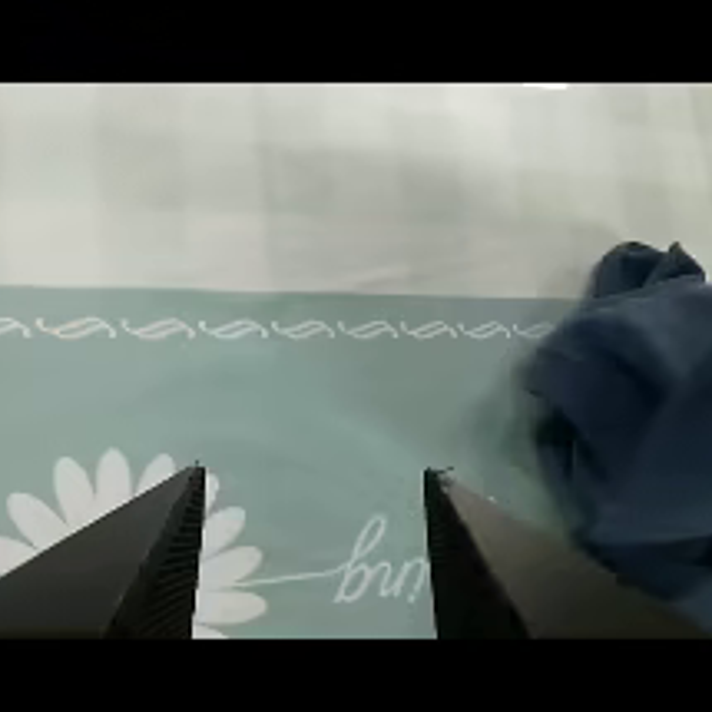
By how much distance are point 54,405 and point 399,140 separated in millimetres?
228

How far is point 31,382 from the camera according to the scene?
317 mm

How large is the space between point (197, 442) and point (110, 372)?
0.047 m

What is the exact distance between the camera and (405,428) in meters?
0.388

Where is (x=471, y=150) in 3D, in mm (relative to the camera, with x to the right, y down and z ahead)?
(65, -115, 451)

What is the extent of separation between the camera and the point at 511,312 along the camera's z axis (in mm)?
434

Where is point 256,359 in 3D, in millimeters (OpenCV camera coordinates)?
(-45, 2, 363)

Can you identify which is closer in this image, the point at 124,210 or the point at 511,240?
the point at 124,210

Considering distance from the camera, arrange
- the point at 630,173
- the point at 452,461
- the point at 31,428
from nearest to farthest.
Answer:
the point at 31,428 < the point at 452,461 < the point at 630,173

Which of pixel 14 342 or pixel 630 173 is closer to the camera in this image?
pixel 14 342

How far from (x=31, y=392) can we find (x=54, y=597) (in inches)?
10.32

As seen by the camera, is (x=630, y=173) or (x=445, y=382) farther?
(x=630, y=173)

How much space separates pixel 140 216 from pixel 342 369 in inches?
4.59

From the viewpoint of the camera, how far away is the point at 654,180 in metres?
0.511

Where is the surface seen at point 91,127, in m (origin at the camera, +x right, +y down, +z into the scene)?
(-0.119, -0.103, 0.357)

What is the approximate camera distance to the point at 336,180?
407 mm

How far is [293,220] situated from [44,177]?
11.5 centimetres

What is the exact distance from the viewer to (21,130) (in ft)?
1.122

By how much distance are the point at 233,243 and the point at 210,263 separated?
0.016 m

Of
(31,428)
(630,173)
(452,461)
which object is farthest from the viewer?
(630,173)

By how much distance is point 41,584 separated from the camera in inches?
3.05

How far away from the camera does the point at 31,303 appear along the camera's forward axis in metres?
0.325

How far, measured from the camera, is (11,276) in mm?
325
